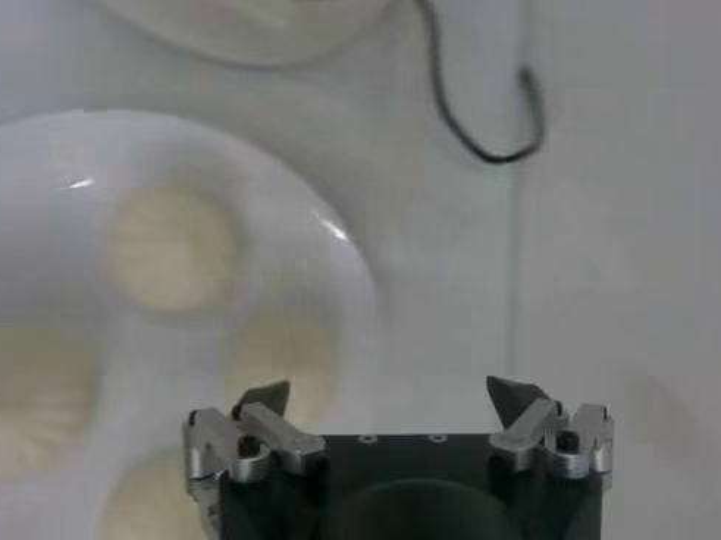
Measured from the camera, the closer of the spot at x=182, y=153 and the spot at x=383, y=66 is the spot at x=182, y=153.
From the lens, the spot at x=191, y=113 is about 33.9 cm away.
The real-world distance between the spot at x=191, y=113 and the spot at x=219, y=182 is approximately 5.6 cm.
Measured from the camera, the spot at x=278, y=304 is 34.8 cm away.
